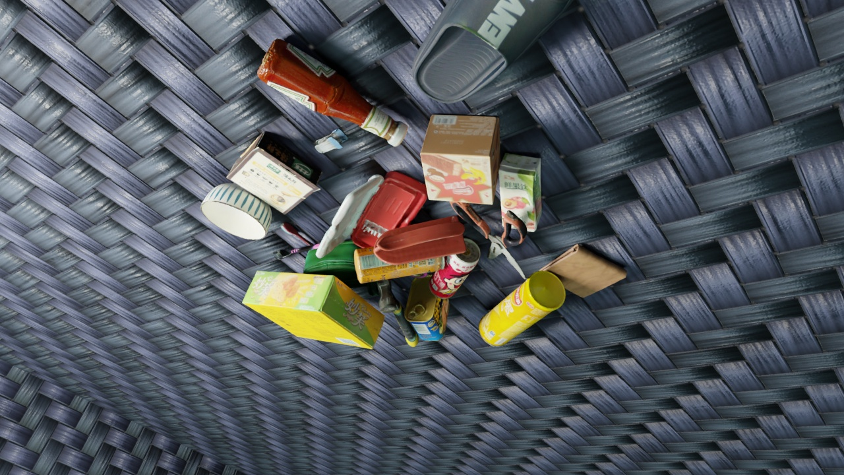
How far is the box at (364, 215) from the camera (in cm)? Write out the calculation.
Edge pixels: (315, 253), (424, 186)
Actual size across the view ~ 20.9 cm
Size in the image = sqrt((424 - 315)**2 + (253 - 186)**2) = 128 px
Focal length ~ 610 px
Depth = focal length * actual size / size in the image = 610 * 20.9 / 128 = 99.6 cm
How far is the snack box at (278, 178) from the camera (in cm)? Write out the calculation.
Edge pixels: (243, 151), (306, 197)
Actual size across the view ~ 12.4 cm
Size in the image = sqrt((306 - 243)**2 + (197 - 151)**2) = 78 px
Depth = focal length * actual size / size in the image = 610 * 12.4 / 78 = 97.0 cm
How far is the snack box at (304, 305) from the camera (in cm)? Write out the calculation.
Edge pixels: (245, 293), (384, 320)
Actual size across the view ~ 25.4 cm
Size in the image = sqrt((384 - 245)**2 + (320 - 293)**2) = 142 px
Depth = focal length * actual size / size in the image = 610 * 25.4 / 142 = 109.1 cm
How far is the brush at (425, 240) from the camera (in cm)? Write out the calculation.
Edge pixels: (373, 249), (463, 233)
Actual size across the view ~ 14.6 cm
Size in the image = sqrt((463 - 373)**2 + (249 - 233)**2) = 91 px
Depth = focal length * actual size / size in the image = 610 * 14.6 / 91 = 97.9 cm
